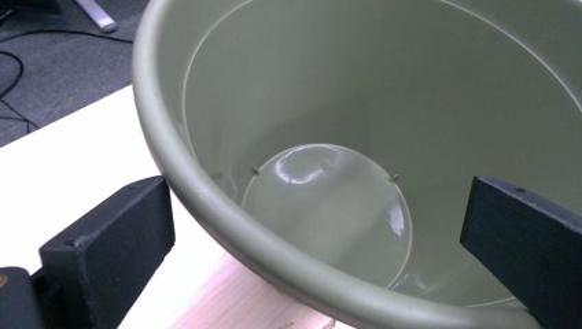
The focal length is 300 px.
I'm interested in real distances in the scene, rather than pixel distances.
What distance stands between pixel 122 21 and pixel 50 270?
1766mm

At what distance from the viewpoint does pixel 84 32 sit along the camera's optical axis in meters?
1.399

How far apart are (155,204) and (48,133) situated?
1.085 ft

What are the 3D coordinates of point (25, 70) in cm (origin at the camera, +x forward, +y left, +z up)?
(124.6, 111.9, 39.7)

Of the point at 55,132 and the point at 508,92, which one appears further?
the point at 55,132

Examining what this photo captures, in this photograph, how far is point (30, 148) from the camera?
30.3 centimetres

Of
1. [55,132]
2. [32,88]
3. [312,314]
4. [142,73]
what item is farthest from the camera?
[32,88]

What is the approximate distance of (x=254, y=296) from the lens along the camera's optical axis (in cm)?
24.8

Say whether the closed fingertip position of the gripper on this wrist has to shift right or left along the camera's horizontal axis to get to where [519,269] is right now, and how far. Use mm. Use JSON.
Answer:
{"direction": "right", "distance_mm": 44}

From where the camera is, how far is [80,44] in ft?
4.445

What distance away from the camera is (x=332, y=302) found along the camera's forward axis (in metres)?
0.064

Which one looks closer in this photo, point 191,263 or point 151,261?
point 151,261

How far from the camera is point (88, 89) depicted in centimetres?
122.2

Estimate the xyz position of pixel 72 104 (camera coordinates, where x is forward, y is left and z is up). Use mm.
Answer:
(1177, 873, 239)

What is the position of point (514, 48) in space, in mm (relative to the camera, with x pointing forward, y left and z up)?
(166, -125, 65)

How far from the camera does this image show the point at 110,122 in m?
0.327

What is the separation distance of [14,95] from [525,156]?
5.306 feet

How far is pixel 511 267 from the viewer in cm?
7.2

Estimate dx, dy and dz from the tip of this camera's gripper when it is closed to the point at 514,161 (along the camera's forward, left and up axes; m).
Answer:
(0.053, -0.114, 0.004)

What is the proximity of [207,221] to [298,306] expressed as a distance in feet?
0.667

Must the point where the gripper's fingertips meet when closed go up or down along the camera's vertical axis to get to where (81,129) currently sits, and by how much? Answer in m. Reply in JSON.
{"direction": "up", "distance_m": 0.040}

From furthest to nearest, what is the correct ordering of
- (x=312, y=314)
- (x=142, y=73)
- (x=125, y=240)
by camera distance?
(x=312, y=314) > (x=142, y=73) > (x=125, y=240)

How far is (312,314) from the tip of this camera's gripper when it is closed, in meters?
0.180

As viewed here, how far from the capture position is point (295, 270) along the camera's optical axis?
66 millimetres

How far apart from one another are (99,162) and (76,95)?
3.823ft

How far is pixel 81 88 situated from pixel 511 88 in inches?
57.99

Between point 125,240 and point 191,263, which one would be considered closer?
point 125,240
